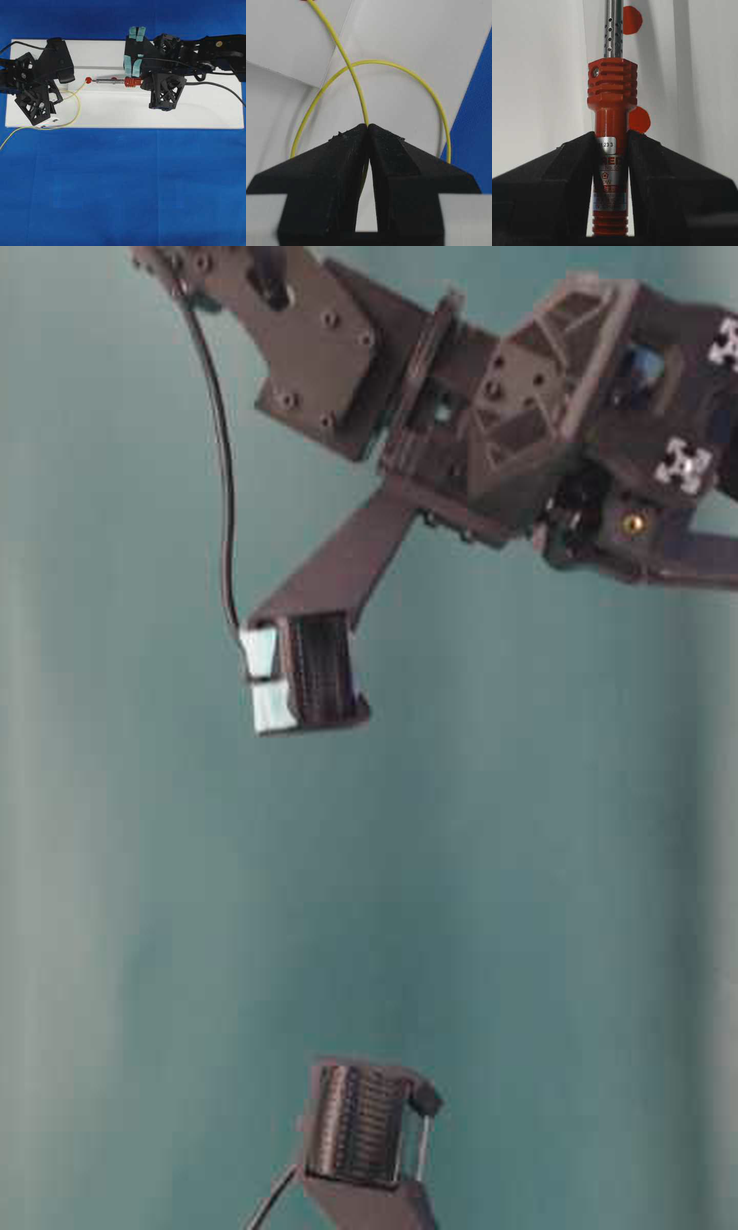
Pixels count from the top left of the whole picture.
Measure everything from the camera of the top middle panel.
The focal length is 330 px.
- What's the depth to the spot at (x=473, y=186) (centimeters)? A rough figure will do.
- Roughly 7 centimeters.
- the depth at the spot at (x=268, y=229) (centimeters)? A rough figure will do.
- Roughly 6 centimeters from the viewpoint.
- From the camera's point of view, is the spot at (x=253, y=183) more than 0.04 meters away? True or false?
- true
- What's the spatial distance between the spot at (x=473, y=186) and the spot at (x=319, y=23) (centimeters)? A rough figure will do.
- It comes to 13 centimeters.
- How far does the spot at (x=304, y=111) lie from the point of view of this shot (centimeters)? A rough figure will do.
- Around 20 centimeters.
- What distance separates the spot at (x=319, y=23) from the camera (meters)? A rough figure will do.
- About 0.18 meters.
